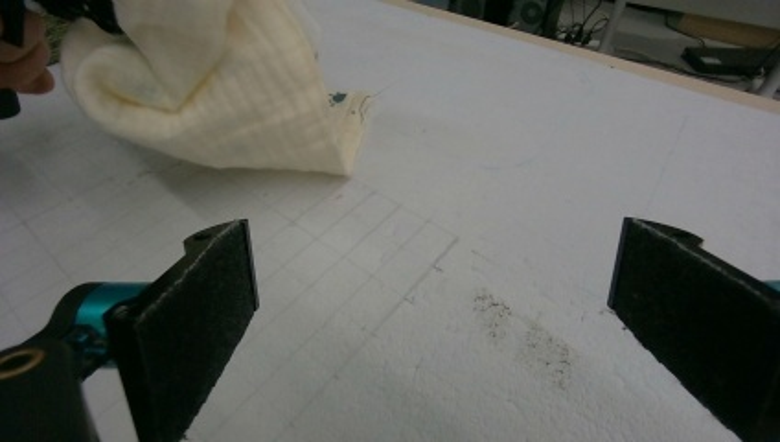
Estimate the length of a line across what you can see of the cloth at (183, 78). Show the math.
True span ≈ 12.9 cm
Edge pixels: (64, 72), (325, 87)
Span in pixels = √((325 − 64)² + (87 − 72)²) = 261 px
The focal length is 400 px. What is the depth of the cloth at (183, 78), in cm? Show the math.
Distance = focal length × true span ÷ span in pixels = 400 × 12.9 ÷ 261 = 19.8 cm
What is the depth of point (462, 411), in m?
0.154
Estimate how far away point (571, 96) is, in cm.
31.9
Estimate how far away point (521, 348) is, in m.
0.171
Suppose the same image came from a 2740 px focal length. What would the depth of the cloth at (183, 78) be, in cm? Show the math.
Distance = focal length × true span ÷ span in pixels = 2740 × 12.9 ÷ 261 = 135.4 cm
